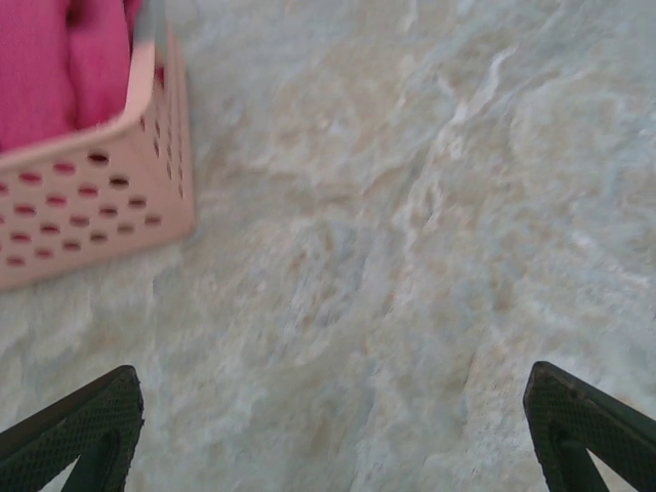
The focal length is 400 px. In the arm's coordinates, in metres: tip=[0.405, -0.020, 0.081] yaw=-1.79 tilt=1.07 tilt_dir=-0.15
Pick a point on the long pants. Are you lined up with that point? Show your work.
Long pants: at (46, 72)
Going straight down, the gripper lands at: (359, 441)
Gap right in the image ≈ -0.130 m
Gap up in the image ≈ 0.144 m
Image right, in the arm's axes = (cos(yaw), sin(yaw)) = (cos(-1.79), sin(-1.79)) = (-0.217, -0.976)
Image up, in the arm's axes = (-sin(yaw), cos(yaw)) = (0.976, -0.217)
Move = gap right × image right + gap up × image up = -0.130 × (-0.217, -0.976) + 0.144 × (0.976, -0.217) = (0.169, 0.096) m
Target = tip + move = (0.405, -0.020) + (0.169, 0.096) = (0.574, 0.076) m
Length of the move = √(0.169² + 0.096²) = 0.194 m
Lined up (within 0.02 m)? 0.194 ≥ 0.02, so no
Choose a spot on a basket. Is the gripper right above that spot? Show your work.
Basket: at (93, 205)
Going straight down, the gripper lands at: (359, 441)
Gap right in the image ≈ -0.118 m
Gap up in the image ≈ 0.098 m
Image right, in the arm's axes = (cos(yaw), sin(yaw)) = (cos(-1.79), sin(-1.79)) = (-0.217, -0.976)
Image up, in the arm's axes = (-sin(yaw), cos(yaw)) = (0.976, -0.217)
Move = gap right × image right + gap up × image up = -0.118 × (-0.217, -0.976) + 0.098 × (0.976, -0.217) = (0.121, 0.094) m
Target = tip + move = (0.405, -0.020) + (0.121, 0.094) = (0.526, 0.074) m
Length of the move = √(0.121² + 0.094²) = 0.153 m
Lined up (within 0.02 m)? 0.153 ≥ 0.02, so no
